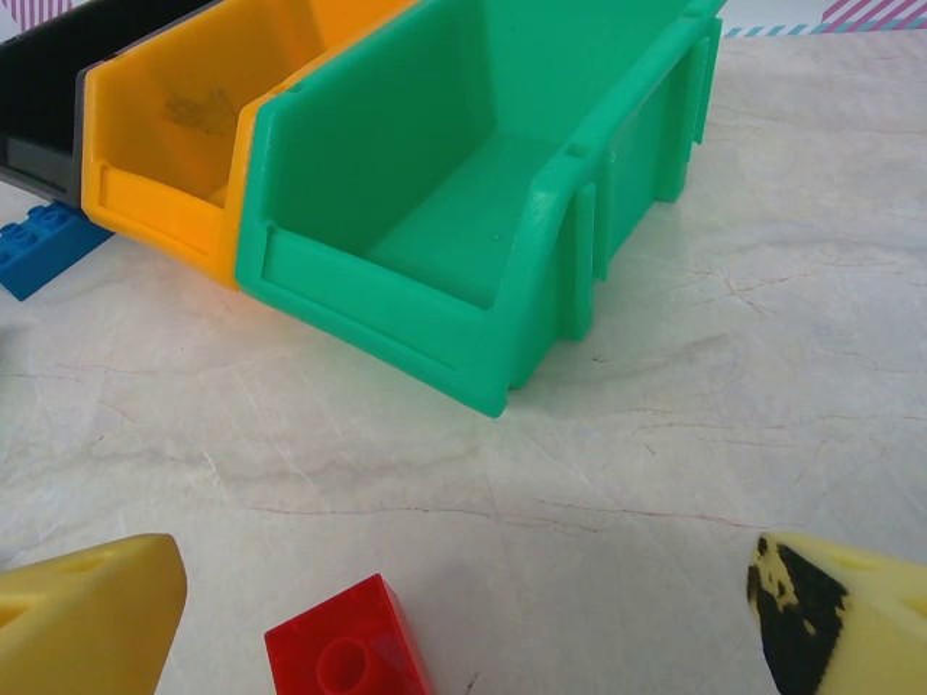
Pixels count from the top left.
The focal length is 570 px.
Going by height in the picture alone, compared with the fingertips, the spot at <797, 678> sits lower.
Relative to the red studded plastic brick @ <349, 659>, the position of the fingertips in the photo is higher.
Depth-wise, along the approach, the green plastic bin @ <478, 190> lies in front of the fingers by 215 mm.
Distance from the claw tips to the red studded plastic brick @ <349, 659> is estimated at 65 mm.
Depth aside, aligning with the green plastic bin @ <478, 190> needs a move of 8 mm right and 20 mm up.
